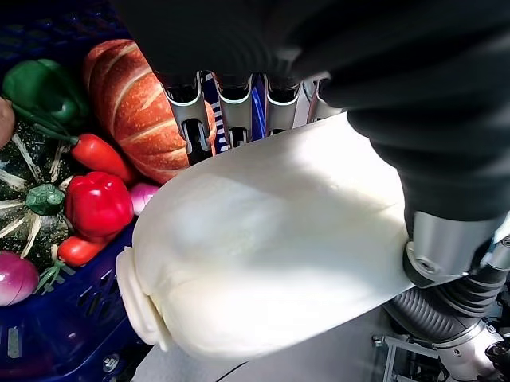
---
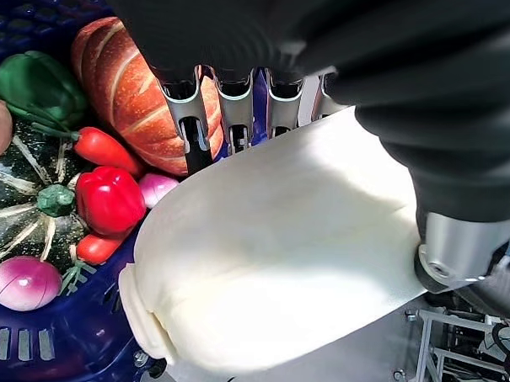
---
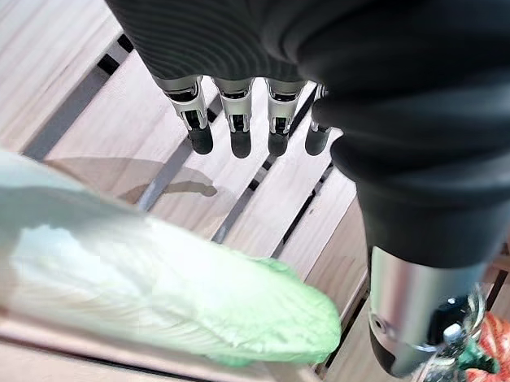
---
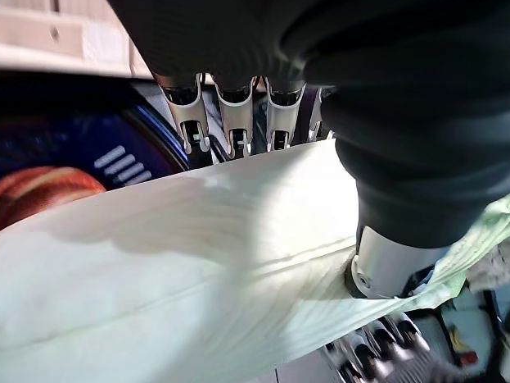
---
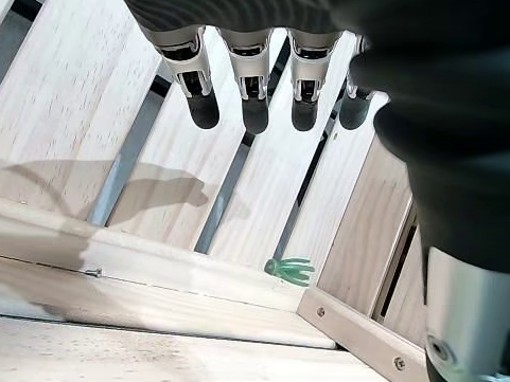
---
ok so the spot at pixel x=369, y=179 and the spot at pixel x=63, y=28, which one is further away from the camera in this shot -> The spot at pixel x=369, y=179
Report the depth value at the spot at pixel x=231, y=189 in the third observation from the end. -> Around 242mm
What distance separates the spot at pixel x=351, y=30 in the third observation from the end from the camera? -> Around 45mm
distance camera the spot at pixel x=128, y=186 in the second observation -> Around 359mm
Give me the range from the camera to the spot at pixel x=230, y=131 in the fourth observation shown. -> Around 163mm
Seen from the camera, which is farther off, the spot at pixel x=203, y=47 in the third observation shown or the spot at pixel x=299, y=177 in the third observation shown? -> The spot at pixel x=299, y=177 in the third observation shown
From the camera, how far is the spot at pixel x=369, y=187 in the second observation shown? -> Around 99mm
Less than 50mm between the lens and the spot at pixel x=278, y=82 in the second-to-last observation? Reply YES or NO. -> NO
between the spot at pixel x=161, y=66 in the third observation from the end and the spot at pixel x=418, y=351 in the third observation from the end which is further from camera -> The spot at pixel x=161, y=66 in the third observation from the end
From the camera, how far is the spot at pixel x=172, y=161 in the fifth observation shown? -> Around 232mm
